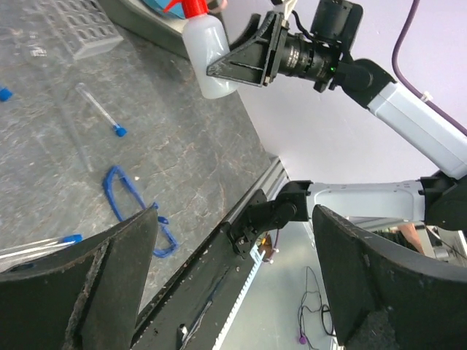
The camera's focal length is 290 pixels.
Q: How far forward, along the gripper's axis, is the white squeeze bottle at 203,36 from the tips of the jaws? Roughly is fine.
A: 31 centimeters forward.
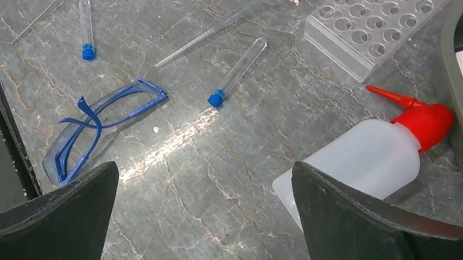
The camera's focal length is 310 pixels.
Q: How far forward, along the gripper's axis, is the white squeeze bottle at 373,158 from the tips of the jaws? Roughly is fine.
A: 5 centimeters forward.
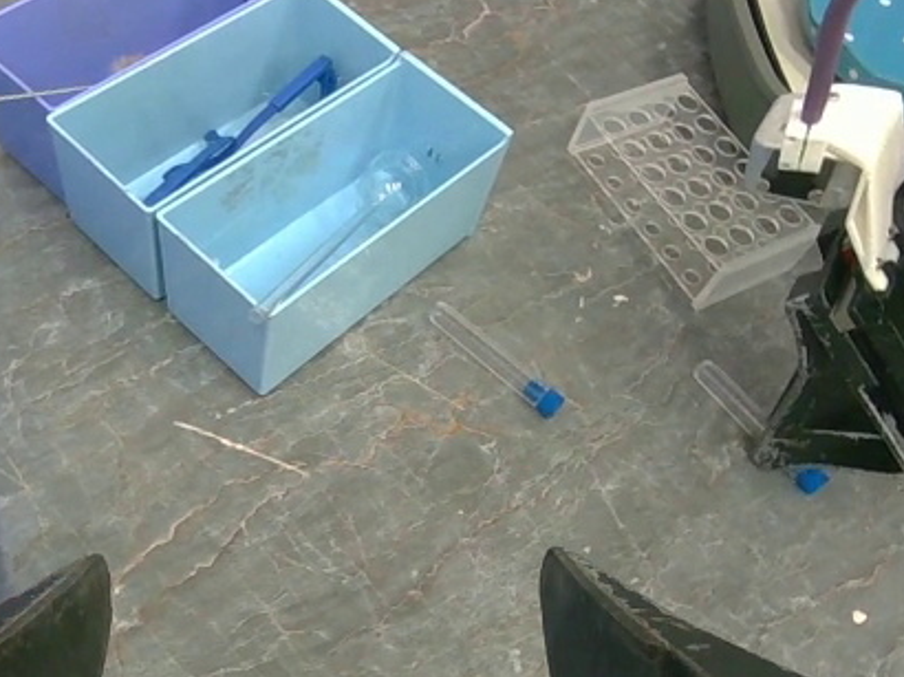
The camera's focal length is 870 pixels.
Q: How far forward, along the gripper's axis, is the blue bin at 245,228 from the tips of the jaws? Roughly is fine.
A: 30 centimeters forward.
